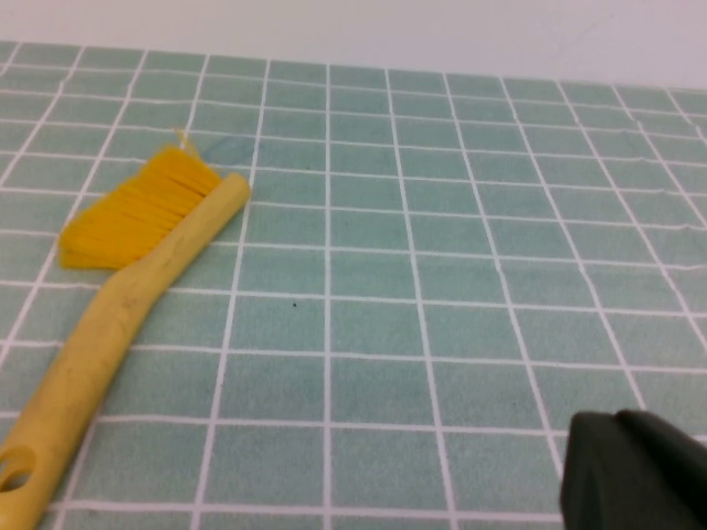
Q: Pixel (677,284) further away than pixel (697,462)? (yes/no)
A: yes
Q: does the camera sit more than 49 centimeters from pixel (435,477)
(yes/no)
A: no
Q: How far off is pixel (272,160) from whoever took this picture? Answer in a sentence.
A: The distance from the camera to pixel (272,160) comes out to 42.9 centimeters.
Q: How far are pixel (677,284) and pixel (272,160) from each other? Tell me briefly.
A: Straight-line distance, pixel (677,284) to pixel (272,160): 25.0 centimeters.
